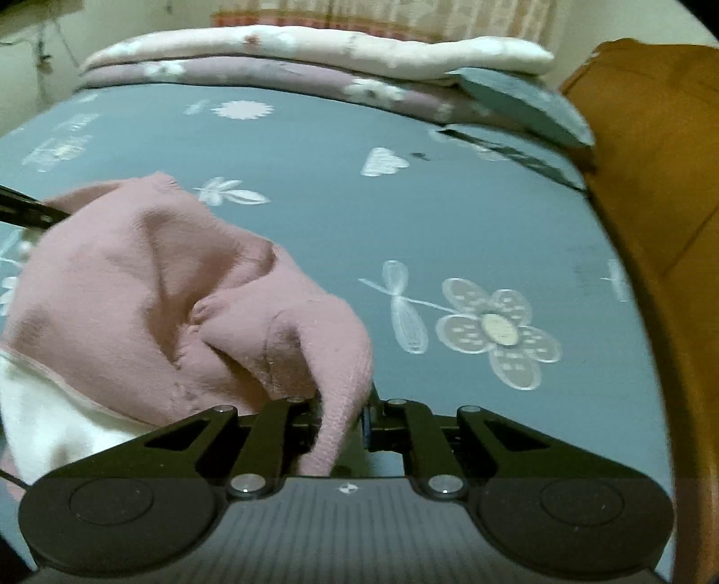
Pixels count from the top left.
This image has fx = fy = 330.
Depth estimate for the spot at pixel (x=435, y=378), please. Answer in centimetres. About 30.8 centimetres from the camera.
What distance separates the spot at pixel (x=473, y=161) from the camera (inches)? Maybe 26.4 inches.
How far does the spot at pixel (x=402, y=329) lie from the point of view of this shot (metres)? 0.338 metres or so.
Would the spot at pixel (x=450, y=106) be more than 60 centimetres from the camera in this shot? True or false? true
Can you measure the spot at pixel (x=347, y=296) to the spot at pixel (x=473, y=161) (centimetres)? It's about 53.4 centimetres.
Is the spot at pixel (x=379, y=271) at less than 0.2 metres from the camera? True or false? false
